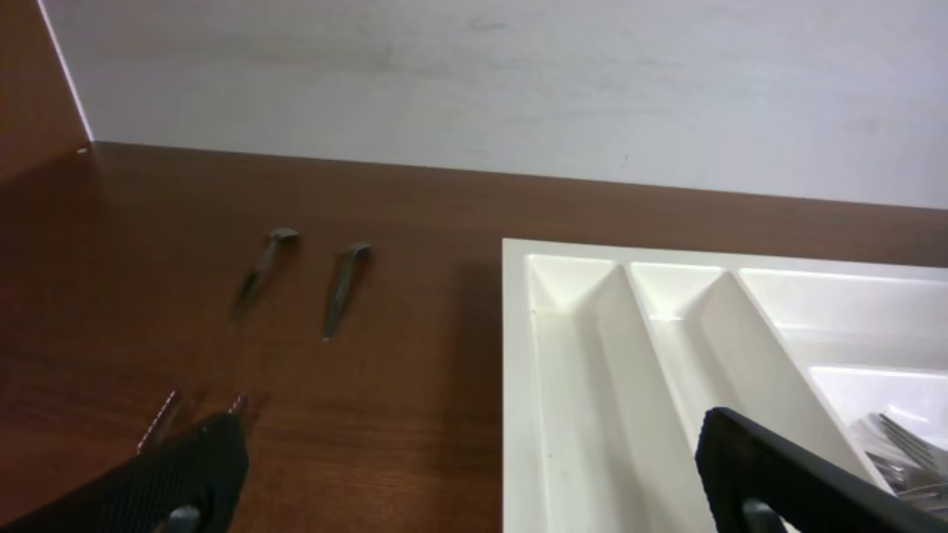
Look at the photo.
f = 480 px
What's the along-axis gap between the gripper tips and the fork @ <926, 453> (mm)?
About 136 mm, forward only.

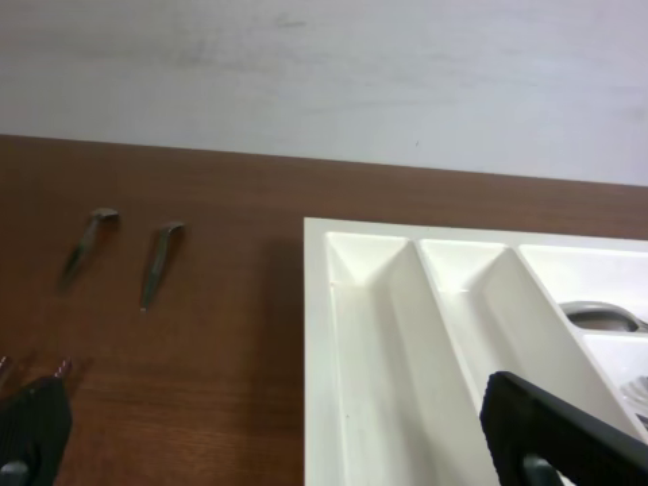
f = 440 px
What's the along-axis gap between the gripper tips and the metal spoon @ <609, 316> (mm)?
About 231 mm, forward only.

